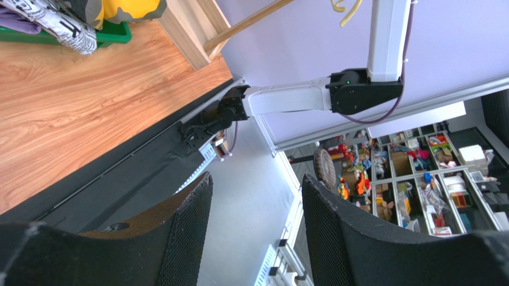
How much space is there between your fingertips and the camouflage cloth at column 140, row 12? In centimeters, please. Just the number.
37.7
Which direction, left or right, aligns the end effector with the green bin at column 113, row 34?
left
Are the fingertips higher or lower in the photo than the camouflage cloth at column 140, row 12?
lower
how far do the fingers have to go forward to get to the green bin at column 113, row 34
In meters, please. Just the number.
0.353
